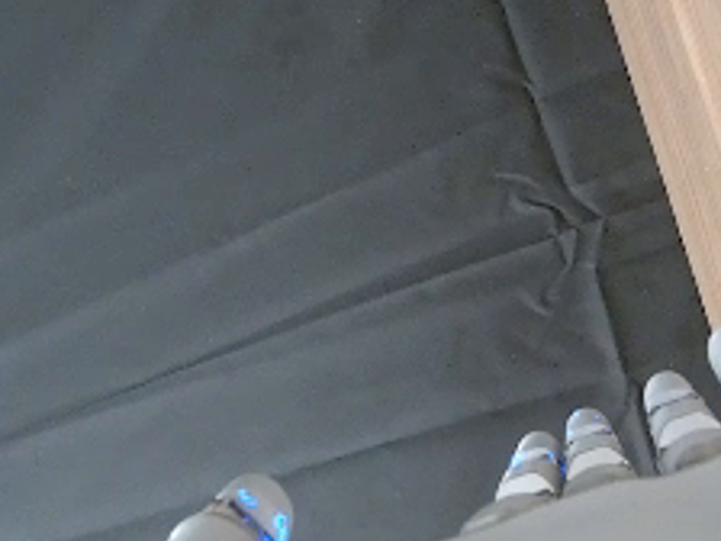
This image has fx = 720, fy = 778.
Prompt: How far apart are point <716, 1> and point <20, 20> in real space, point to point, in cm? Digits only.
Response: 66.6

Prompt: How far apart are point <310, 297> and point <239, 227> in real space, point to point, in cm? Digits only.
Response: 8.7

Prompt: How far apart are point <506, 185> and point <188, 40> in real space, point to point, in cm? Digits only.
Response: 32.2

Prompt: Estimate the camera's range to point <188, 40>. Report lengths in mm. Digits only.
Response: 684

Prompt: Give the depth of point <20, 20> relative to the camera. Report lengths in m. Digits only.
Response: 0.759

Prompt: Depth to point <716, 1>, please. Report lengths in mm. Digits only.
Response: 301

